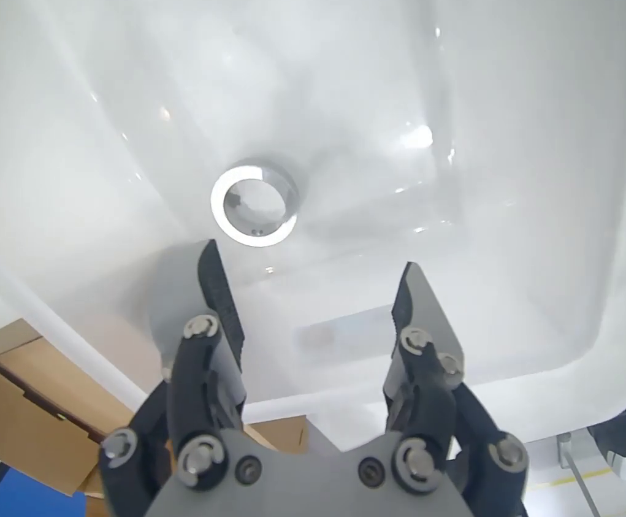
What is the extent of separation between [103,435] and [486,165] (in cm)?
50.4

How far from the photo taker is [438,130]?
0.523ft

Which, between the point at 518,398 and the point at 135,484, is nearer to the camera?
the point at 135,484

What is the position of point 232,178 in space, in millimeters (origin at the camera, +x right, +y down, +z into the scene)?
(-44, -44, 160)

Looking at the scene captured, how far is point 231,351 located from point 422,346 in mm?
61

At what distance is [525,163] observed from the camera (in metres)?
0.17

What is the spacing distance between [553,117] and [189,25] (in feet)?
0.62

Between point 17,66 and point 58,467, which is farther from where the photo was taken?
point 58,467

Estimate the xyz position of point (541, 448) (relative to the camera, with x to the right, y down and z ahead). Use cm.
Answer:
(126.2, 104.4, 155.2)

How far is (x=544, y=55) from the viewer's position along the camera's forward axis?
0.14 m

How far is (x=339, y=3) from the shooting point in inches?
5.12

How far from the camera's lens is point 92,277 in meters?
0.21

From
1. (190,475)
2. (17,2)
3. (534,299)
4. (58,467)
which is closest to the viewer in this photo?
(190,475)

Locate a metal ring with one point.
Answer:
(217, 202)

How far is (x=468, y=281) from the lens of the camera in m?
0.21

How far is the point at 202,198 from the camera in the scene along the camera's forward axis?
176 millimetres

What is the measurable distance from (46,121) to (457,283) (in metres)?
0.28

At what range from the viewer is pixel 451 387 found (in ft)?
0.28
